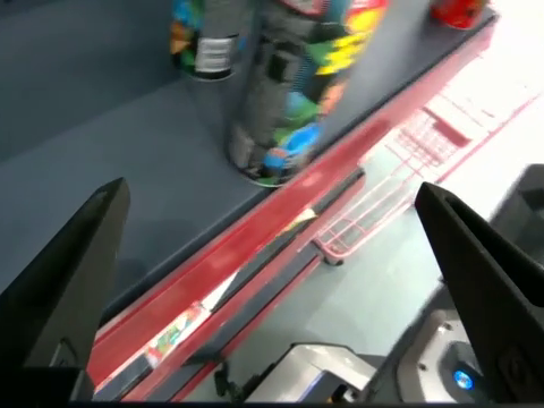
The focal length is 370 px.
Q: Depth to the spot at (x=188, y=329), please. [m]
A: 0.615 m
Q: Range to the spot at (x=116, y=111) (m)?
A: 0.305 m
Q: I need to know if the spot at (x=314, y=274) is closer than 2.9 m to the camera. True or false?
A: true
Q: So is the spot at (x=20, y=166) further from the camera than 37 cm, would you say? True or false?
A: false
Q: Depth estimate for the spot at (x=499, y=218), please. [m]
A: 0.525 m
